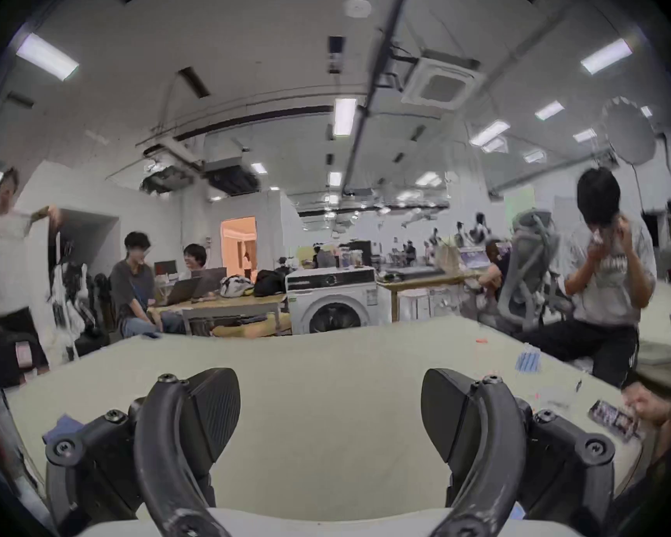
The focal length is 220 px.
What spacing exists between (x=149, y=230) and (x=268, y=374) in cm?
577.0

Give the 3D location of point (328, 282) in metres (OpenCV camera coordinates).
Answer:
(-0.042, 0.091, 1.402)

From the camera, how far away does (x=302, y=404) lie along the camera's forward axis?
50.4 centimetres

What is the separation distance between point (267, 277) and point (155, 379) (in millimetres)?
943

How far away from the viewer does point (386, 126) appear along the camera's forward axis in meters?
6.29

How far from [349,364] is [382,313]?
78.5cm

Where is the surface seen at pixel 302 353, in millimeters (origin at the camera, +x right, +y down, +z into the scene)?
(-135, 348, 848)

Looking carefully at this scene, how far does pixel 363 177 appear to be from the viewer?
8.39 metres

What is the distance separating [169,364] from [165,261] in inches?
203.60

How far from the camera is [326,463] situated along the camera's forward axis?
0.30 meters

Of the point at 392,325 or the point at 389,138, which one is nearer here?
the point at 392,325

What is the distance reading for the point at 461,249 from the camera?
1.78 m

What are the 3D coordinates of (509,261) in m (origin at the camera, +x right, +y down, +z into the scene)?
(1.034, -0.042, 1.046)

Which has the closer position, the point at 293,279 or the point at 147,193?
the point at 293,279

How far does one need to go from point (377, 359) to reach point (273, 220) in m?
6.05

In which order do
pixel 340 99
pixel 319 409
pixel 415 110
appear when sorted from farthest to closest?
pixel 415 110 → pixel 340 99 → pixel 319 409

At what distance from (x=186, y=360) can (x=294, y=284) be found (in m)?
0.80

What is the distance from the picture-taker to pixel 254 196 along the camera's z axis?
6054 millimetres

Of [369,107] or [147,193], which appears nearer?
[369,107]

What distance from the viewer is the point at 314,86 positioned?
3.76m

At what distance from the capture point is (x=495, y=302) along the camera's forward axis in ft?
4.18

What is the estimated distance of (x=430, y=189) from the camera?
25.546ft

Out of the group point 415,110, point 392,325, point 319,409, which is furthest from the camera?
point 415,110
